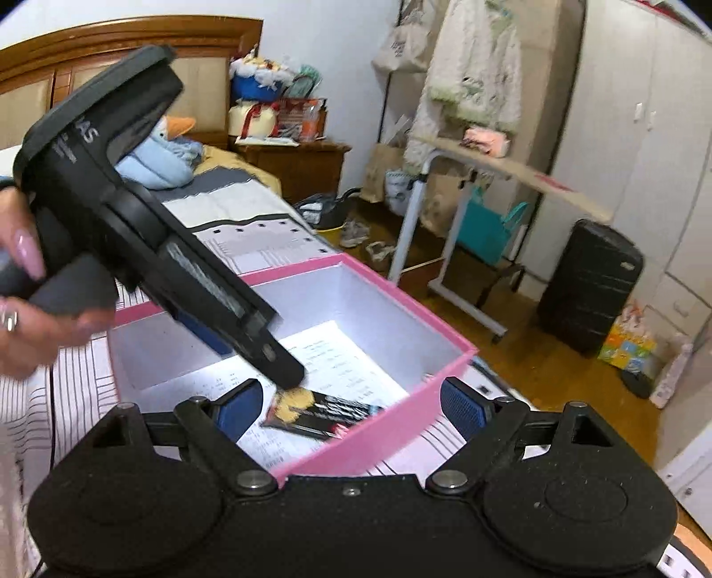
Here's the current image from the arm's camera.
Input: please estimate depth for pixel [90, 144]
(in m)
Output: 0.086 m
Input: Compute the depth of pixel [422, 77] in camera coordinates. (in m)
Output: 1.450 m
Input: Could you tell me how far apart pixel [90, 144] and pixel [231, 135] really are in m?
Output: 1.271 m
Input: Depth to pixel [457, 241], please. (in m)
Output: 1.375 m
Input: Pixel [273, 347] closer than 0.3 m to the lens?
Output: yes
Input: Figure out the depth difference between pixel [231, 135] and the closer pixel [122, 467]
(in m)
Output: 1.076 m
